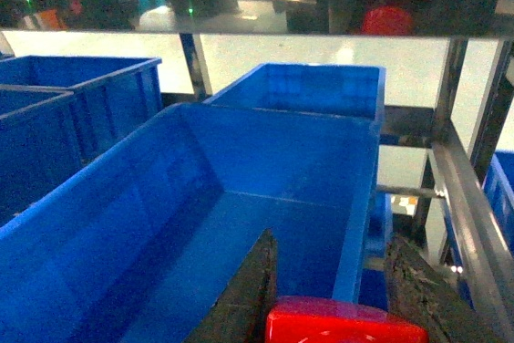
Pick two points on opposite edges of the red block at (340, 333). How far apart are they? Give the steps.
Real size ≈ 3.3 cm
Endpoints: (265, 333), (426, 333)
Apparent size = 426 - 265 = 161 px
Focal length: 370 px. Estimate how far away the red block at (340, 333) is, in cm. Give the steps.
Depth = focal length · real size / apparent size = 370 · 3.3 / 161 = 7.6 cm
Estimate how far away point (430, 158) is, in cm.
91.0
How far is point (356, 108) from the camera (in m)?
0.98
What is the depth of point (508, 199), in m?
0.95
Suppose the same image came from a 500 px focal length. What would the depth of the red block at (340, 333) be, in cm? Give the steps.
Depth = focal length · real size / apparent size = 500 · 3.3 / 161 = 10.2 cm
